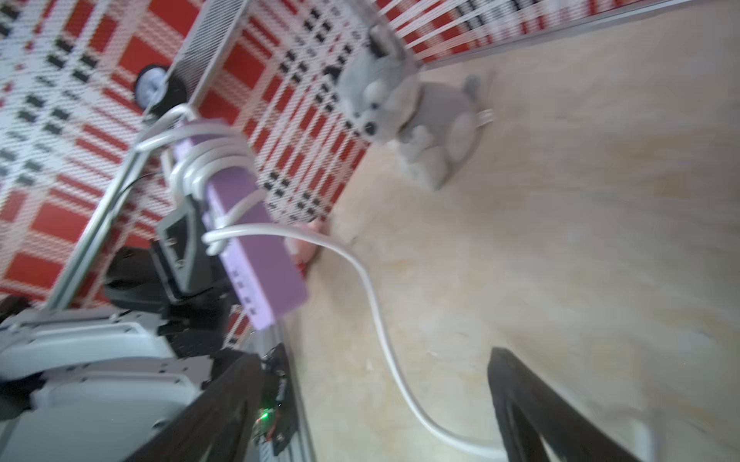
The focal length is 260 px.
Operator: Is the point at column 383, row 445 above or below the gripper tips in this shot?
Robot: below
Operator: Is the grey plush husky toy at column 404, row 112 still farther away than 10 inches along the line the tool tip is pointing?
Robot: yes
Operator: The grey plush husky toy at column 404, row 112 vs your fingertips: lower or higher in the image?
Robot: higher
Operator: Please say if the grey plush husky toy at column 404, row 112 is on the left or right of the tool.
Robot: right
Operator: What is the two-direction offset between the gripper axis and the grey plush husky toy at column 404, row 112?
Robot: right 1.6 inches; up 2.4 inches
